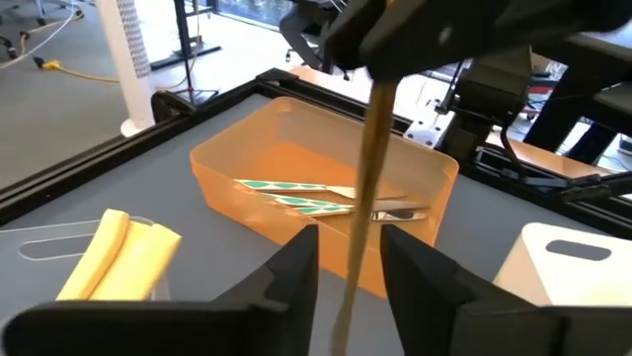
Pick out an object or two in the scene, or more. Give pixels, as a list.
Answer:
- orange-brown utensil (364, 198)

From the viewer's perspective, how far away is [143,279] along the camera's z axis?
19.4 centimetres

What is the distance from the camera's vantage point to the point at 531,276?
0.827ft

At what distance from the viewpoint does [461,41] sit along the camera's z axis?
8.2cm

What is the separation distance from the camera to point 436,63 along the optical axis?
0.084 m

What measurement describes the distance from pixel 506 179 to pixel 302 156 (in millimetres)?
288

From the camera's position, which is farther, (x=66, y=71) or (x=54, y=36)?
(x=54, y=36)

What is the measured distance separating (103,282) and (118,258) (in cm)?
1.7

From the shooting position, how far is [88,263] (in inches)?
8.20

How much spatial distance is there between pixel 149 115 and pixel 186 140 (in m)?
1.621

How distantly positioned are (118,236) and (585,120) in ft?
2.842

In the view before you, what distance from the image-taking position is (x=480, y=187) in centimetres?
45.1

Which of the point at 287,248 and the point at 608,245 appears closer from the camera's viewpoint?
the point at 287,248

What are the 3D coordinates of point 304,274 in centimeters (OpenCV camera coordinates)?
(-0.3, 2.0, 7.0)

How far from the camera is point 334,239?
27.9 cm

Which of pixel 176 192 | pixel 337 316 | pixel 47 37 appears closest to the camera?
pixel 337 316

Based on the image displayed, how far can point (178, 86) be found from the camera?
2316 mm

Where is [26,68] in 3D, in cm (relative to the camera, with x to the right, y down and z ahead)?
(-210.0, -80.7, 227.0)
